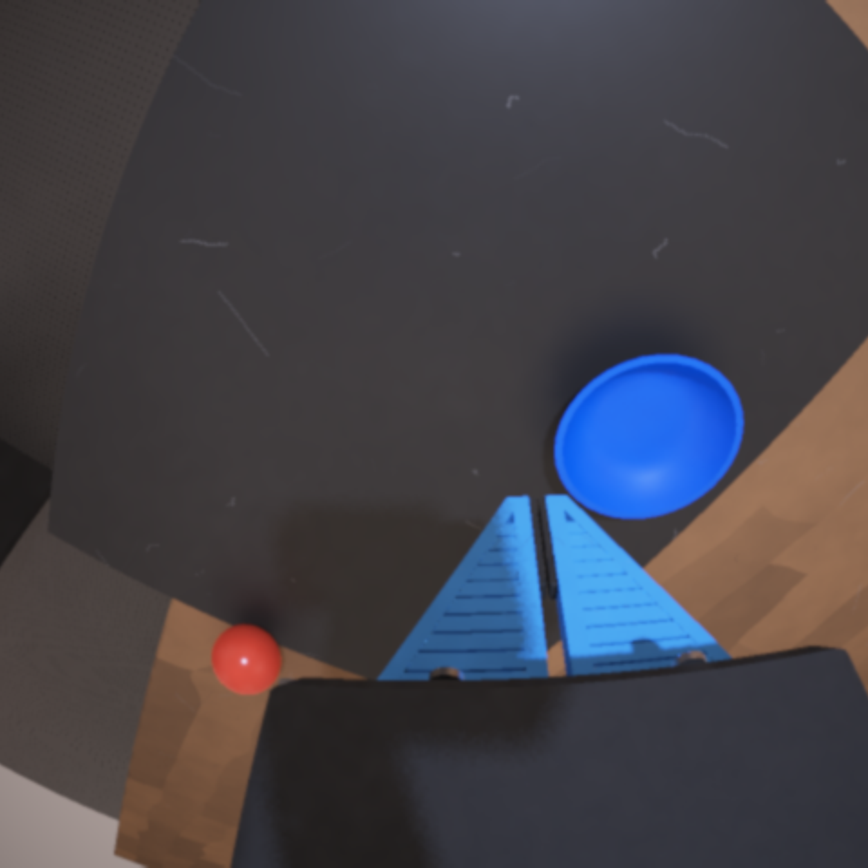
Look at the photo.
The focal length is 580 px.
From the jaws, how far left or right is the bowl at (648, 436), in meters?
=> right 0.061
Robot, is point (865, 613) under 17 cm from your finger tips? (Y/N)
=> N
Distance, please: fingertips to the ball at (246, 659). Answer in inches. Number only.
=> 9.7
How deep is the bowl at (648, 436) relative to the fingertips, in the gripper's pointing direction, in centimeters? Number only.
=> 11.0
